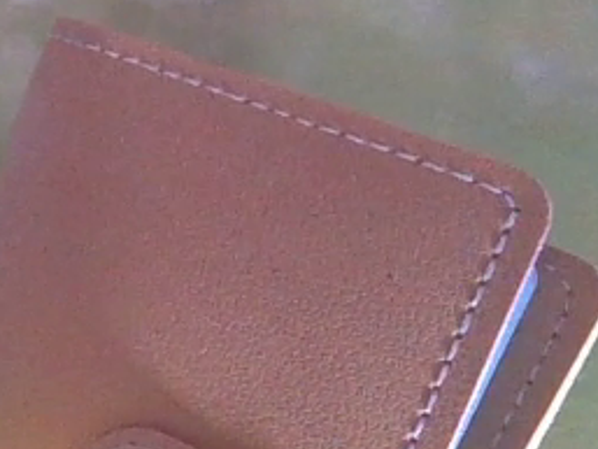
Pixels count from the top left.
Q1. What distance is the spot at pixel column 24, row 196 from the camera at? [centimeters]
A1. 11.9 centimeters

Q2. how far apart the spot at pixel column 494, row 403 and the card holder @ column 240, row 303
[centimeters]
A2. 2.9 centimeters

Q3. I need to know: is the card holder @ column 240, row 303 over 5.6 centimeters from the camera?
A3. yes

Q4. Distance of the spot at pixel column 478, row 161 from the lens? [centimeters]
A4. 9.9 centimeters

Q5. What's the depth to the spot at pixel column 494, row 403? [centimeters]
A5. 10.1 centimeters

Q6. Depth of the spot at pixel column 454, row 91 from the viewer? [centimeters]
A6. 12.3 centimeters

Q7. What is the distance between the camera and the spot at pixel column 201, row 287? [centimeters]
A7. 10.7 centimeters

